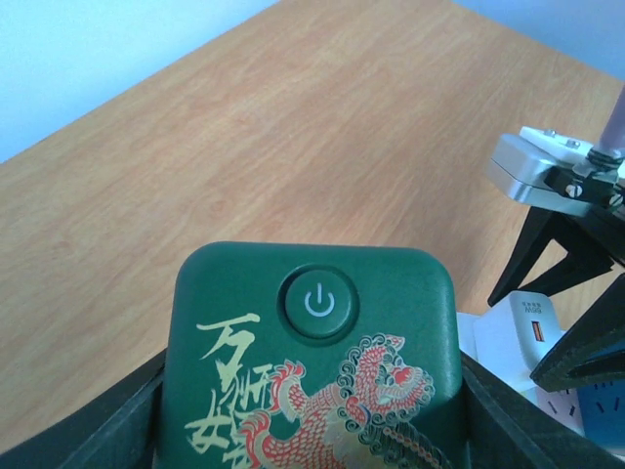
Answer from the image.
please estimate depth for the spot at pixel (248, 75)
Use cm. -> It's about 43.6 cm away.
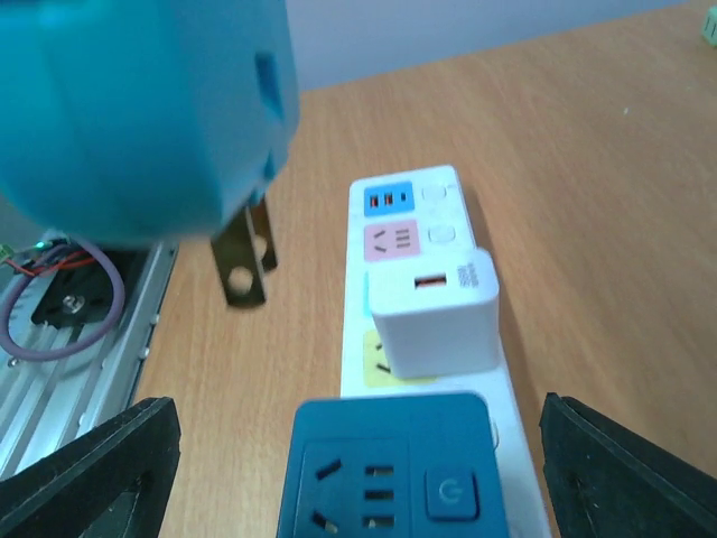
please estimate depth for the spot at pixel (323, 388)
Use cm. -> It's about 24.5 cm away.
